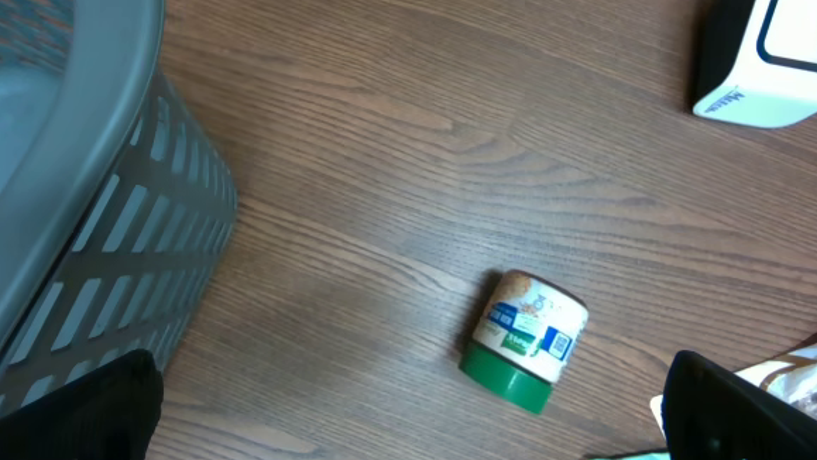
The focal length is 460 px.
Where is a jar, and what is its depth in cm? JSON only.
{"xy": [532, 323], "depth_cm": 30.9}
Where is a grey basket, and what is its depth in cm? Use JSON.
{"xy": [86, 192], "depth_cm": 9.9}
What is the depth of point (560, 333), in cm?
30.8
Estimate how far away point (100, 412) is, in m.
0.073
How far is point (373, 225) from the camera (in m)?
0.376
